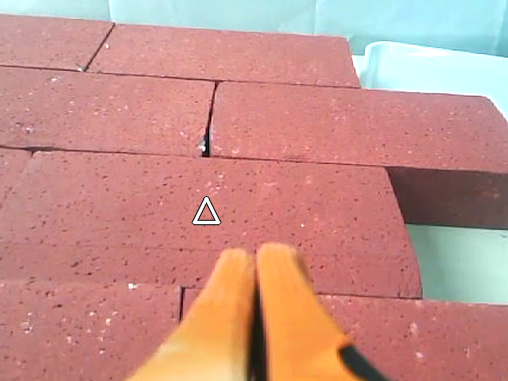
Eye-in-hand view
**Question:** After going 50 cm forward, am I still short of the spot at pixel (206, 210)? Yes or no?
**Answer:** no

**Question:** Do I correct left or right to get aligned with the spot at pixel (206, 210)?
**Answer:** left

